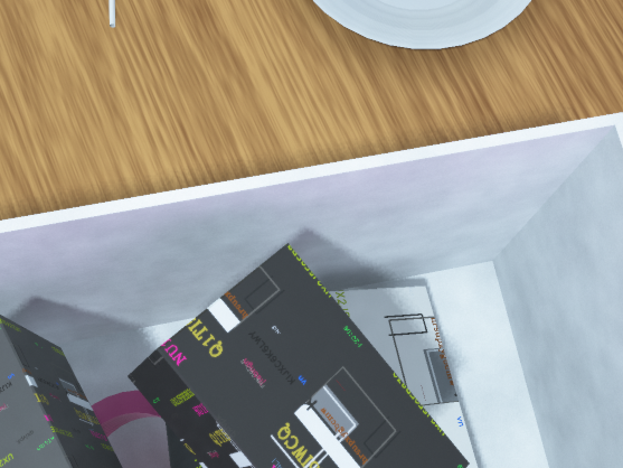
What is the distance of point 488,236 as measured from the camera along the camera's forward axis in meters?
0.490

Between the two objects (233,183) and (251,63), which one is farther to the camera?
(251,63)

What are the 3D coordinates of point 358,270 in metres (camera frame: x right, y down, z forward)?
(0.029, 0.022, 0.504)

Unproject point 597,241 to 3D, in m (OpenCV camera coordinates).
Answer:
(0.136, 0.003, 0.386)

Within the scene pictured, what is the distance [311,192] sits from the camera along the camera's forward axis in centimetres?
35.3

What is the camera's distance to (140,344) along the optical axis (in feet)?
1.743

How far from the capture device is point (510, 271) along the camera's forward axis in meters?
0.522

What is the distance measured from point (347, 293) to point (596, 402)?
15.4 cm

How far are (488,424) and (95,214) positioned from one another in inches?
12.08

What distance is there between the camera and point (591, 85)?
1.974 feet

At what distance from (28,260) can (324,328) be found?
0.137 metres

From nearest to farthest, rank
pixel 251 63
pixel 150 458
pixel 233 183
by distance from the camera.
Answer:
pixel 233 183 < pixel 150 458 < pixel 251 63

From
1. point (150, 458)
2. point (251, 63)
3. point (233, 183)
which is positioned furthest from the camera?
point (251, 63)

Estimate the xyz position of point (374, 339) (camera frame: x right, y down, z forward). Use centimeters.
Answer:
(3.7, 6.2, 48.2)

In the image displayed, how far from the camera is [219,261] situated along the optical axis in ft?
1.395

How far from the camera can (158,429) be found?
516 millimetres

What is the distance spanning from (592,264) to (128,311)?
263mm

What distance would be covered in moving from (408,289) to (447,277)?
0.055 metres

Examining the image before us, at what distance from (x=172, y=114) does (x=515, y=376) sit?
296mm

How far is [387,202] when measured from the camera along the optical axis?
15.25 inches

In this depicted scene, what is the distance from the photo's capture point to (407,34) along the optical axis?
23.26 inches

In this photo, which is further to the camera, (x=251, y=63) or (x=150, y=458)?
(x=251, y=63)
